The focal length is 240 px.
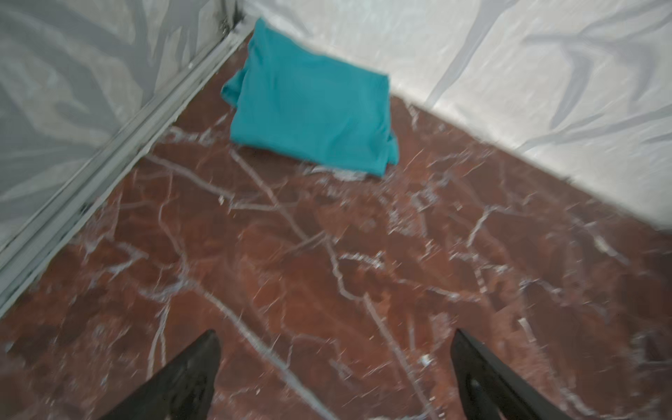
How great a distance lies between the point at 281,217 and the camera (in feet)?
0.914

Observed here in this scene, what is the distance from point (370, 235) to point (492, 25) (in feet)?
1.096

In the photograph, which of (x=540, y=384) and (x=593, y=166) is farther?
(x=593, y=166)

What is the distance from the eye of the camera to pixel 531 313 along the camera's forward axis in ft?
1.030

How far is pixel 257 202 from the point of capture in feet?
0.915

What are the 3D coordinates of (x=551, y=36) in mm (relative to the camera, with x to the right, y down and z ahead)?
(303, -225, 328)

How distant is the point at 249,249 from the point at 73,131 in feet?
0.778

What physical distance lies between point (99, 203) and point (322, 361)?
26.7 centimetres

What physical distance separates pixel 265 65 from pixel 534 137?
19.20 inches

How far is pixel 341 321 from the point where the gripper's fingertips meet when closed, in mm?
169

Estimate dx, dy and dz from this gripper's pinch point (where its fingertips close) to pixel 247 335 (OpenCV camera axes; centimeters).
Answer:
(-8.3, 6.2, 13.2)

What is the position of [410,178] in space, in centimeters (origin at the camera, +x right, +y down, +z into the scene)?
(11.4, -4.2, 35.2)

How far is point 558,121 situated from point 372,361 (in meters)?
0.484

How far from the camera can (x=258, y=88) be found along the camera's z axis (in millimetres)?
301

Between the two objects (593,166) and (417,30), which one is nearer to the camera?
(417,30)

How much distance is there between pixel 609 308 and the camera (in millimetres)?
352

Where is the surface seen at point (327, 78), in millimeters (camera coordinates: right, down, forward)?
(-10, -180, 348)

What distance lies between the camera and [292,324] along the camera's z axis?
0.239 meters

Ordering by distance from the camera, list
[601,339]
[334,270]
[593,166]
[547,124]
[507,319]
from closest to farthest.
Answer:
[334,270], [507,319], [601,339], [547,124], [593,166]

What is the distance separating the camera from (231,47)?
0.363 m

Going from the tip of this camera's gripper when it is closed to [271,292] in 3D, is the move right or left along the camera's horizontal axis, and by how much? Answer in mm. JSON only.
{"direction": "left", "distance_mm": 65}

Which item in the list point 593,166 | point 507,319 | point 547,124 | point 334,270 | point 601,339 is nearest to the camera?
point 334,270

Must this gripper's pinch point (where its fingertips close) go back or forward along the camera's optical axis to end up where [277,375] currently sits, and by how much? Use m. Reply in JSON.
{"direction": "forward", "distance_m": 0.126}

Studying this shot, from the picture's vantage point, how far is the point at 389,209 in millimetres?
322

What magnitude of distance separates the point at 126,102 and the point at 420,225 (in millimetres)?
424

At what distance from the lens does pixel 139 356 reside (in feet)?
0.659
